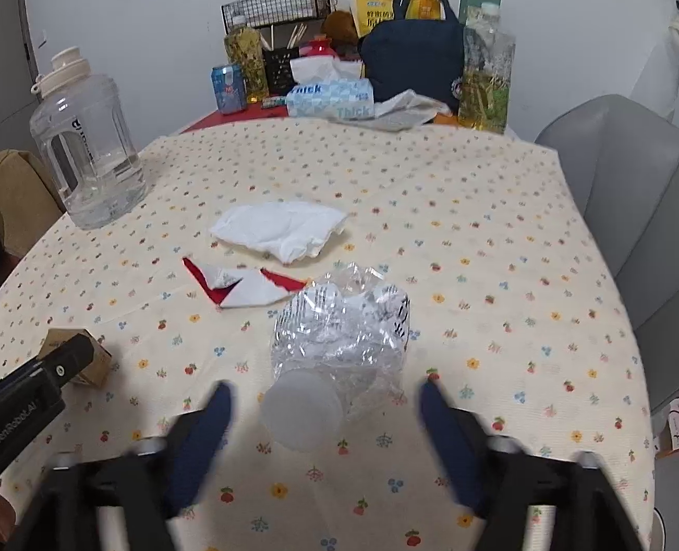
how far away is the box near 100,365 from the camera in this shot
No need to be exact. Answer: 158 mm
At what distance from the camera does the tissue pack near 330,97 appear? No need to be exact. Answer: 448 mm
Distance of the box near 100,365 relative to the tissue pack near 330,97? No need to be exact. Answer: 465 mm
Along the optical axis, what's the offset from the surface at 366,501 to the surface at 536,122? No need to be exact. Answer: 639 mm
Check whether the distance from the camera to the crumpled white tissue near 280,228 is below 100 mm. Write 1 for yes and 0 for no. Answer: 0
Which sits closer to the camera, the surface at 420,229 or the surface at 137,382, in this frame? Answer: the surface at 137,382
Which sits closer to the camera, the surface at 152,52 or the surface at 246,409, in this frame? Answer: the surface at 246,409
